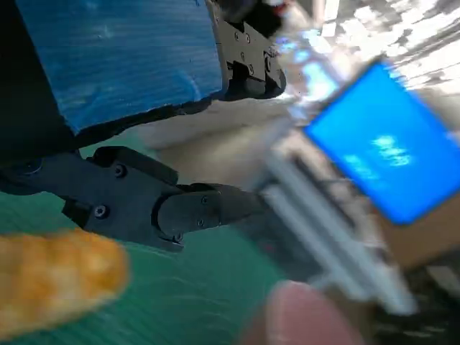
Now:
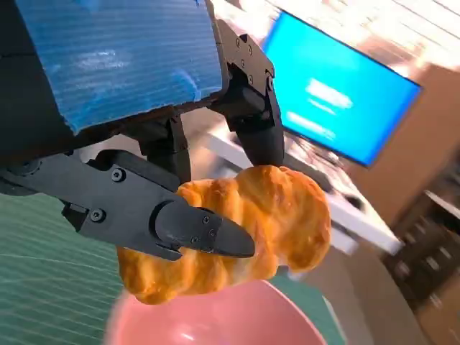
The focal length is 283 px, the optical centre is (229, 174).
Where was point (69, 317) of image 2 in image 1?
[178, 298]
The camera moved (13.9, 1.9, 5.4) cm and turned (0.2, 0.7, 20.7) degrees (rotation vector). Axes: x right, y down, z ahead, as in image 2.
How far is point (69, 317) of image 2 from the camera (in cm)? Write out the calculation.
Match in image 1: (178, 298)
Lens distortion: small
Without the rotation = (178, 298) rotated by (-0.2, -0.7, -20.7) degrees = (222, 310)
Disparity in x = 222 − 69 = 153 px
Pixels from centre = 222 − 229 = -7 px
Depth = (focal length × move right − pixels from centre × move ahead) ÷ disparity = (283 × 13.9 − (-7) × 5.4) ÷ 153 = (3933.7 − (-37.8)) ÷ 153 = 3971.5 ÷ 153 = 26.0 cm
